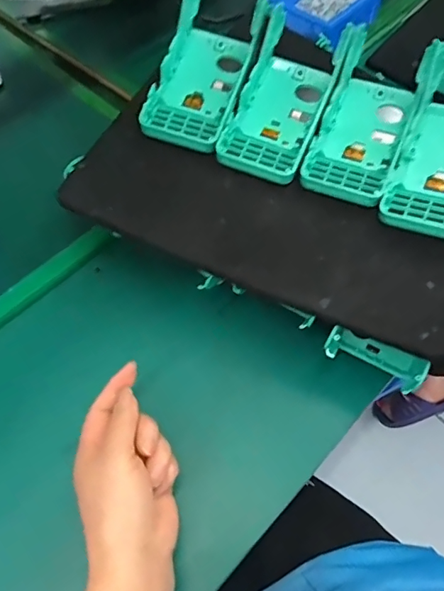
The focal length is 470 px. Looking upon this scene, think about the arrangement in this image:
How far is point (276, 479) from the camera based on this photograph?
16.55 inches

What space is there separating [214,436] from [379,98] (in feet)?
1.204

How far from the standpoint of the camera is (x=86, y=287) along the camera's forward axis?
46.6cm

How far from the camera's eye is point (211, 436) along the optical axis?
0.437 meters

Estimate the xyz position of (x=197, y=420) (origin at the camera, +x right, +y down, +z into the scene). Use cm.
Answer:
(-2.3, 11.8, 44.1)

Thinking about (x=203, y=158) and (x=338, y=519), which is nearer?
(x=203, y=158)

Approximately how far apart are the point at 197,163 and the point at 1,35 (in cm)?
38.6

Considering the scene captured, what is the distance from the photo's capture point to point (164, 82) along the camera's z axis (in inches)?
18.37

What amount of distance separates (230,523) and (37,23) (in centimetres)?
67.0

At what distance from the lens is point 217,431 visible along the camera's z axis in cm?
43.8

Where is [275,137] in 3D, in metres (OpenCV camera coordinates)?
(0.050, -0.147, 0.450)

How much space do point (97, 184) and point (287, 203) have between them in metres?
0.163

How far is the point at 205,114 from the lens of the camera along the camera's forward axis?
1.500 ft

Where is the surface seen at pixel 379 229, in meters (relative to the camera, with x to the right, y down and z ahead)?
(0.130, -0.055, 0.397)

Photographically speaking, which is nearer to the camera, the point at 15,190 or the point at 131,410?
the point at 131,410

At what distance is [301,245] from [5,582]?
397mm

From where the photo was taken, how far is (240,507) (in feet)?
1.351

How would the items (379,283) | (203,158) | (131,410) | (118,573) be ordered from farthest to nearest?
(203,158) > (379,283) > (131,410) > (118,573)

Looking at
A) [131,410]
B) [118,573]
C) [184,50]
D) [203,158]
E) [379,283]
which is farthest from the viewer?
[184,50]

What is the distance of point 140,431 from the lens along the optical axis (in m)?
0.325

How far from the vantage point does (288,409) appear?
1.422 feet

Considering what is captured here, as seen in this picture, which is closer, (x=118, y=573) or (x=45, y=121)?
(x=118, y=573)

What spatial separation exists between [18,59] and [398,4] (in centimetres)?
52.7
